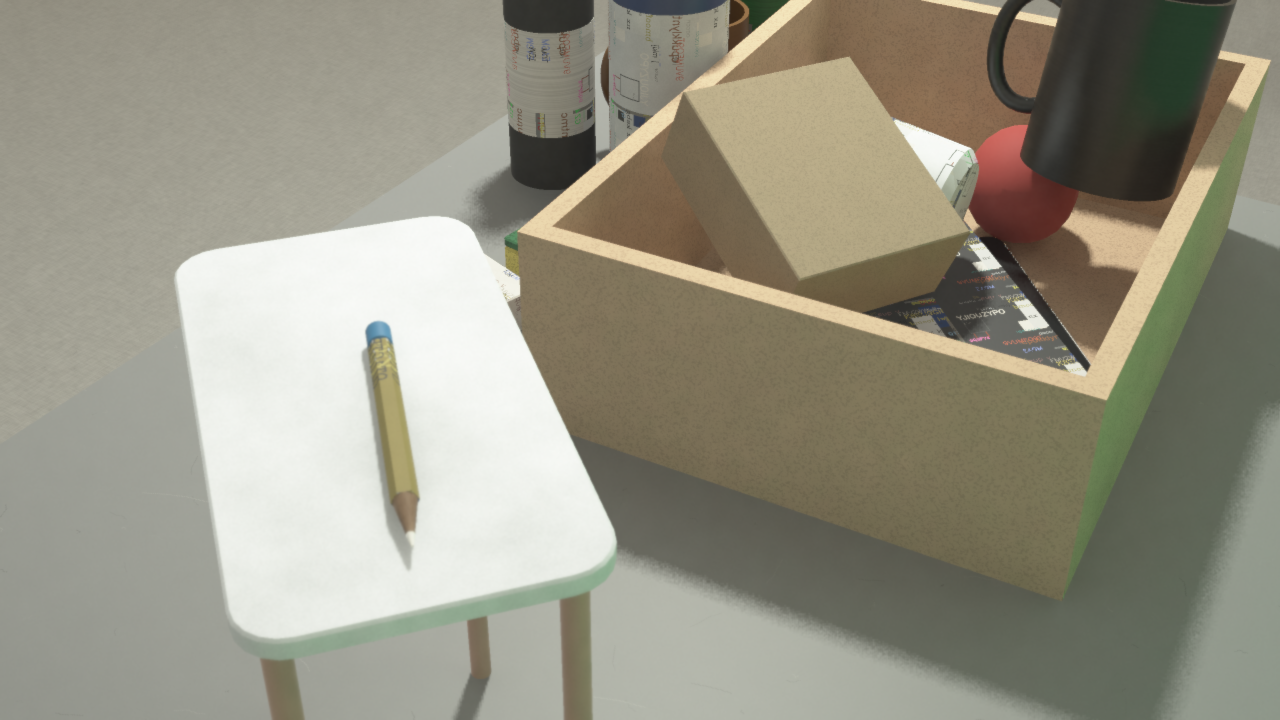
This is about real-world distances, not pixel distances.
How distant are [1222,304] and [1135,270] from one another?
57 mm

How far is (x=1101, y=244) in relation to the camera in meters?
1.00

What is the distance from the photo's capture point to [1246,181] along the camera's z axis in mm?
2393

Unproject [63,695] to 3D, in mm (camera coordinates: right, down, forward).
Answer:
(-257, 149, 689)

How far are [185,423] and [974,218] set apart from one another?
500mm

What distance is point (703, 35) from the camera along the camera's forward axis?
951mm

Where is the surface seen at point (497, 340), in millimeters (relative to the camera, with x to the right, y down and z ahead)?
(-48, -7, 518)

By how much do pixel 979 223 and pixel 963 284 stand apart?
0.293ft

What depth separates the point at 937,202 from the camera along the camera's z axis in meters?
0.79

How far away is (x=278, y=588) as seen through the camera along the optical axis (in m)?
0.42

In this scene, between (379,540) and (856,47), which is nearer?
(379,540)

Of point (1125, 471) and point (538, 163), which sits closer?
point (1125, 471)

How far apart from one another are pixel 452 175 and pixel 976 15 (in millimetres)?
372

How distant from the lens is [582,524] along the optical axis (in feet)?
1.45

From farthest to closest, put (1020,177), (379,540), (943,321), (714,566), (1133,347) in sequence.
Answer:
(1020,177), (943,321), (714,566), (1133,347), (379,540)

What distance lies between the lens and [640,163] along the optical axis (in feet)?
2.84

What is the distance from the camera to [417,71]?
2707 millimetres

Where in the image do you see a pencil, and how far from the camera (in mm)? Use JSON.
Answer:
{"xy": [393, 426], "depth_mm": 467}
